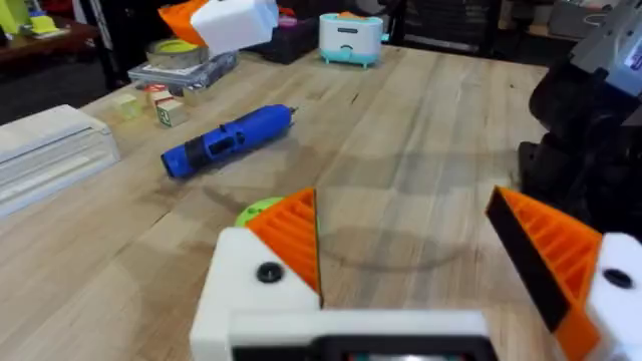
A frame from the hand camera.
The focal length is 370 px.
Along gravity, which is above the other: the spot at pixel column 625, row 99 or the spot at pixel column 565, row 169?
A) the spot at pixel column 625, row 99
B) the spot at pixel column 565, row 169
A
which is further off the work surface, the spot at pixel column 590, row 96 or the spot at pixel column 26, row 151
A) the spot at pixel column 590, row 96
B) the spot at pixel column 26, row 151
A
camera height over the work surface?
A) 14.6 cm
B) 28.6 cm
B
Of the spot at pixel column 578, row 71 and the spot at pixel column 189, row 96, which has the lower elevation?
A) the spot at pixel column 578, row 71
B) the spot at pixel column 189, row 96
B
